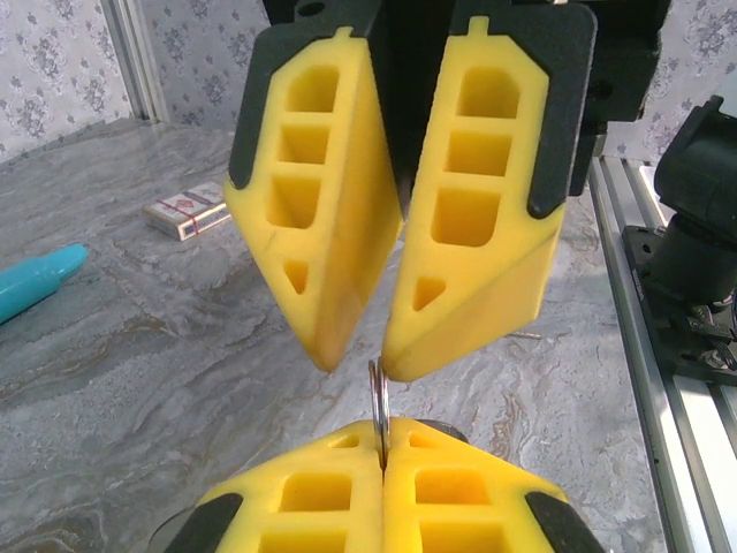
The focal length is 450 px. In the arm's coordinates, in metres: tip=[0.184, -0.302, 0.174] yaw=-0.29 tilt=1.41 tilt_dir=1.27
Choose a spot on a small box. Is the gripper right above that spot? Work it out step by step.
Small box: pixel (196, 210)
Going straight down, the gripper lands at: (380, 447)
Error right in the picture ≈ -0.179 m
Error up in the picture ≈ 0.346 m
Picture right, in the arm's axes = (cos(yaw), sin(yaw)) = (cos(-0.29), sin(-0.29)) = (0.958, -0.286)
Picture up, in the arm's axes = (-sin(yaw), cos(yaw)) = (0.286, 0.958)
Move = error right × picture right + error up × picture up = -0.179 × (0.958, -0.286) + 0.346 × (0.286, 0.958) = (-0.073, 0.383) m
Target = tip + move = (0.184, -0.302) + (-0.073, 0.383) = (0.111, 0.081) m
Distance to move = √((-0.073)² + 0.383²) = 0.390 m
Lined up (within 0.02 m)? 0.390 ≥ 0.02, so no
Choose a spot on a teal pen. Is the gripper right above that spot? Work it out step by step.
Teal pen: pixel (31, 279)
Going straight down, the gripper lands at: (380, 447)
Error right in the picture ≈ -0.266 m
Error up in the picture ≈ 0.224 m
Picture right, in the arm's axes = (cos(yaw), sin(yaw)) = (cos(-0.29), sin(-0.29)) = (0.958, -0.286)
Picture up, in the arm's axes = (-sin(yaw), cos(yaw)) = (0.286, 0.958)
Move = error right × picture right + error up × picture up = -0.266 × (0.958, -0.286) + 0.224 × (0.286, 0.958) = (-0.191, 0.291) m
Target = tip + move = (0.184, -0.302) + (-0.191, 0.291) = (-0.007, -0.011) m
Distance to move = √((-0.191)² + 0.291²) = 0.348 m
Lined up (within 0.02 m)? 0.348 ≥ 0.02, so no
